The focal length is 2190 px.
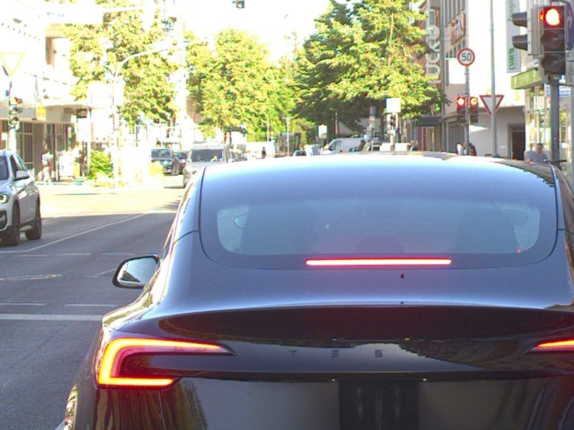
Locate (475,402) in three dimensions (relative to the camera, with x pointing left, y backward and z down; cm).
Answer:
(-49, -570, 49)

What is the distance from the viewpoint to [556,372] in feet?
18.6

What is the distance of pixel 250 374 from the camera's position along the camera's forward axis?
5795mm

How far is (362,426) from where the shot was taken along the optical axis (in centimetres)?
574

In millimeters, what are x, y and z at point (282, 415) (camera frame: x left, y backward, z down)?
(12, -5778, 523)

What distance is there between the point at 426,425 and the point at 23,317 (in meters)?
13.4

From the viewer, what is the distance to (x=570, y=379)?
5.74 m

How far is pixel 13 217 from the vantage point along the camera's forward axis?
34.8 m

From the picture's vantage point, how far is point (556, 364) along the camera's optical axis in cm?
575

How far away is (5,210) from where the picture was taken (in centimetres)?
3468

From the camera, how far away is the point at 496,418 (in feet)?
18.0

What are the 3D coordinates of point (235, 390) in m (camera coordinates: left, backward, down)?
(0.13, -5.78, 0.46)

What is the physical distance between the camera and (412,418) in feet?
18.8
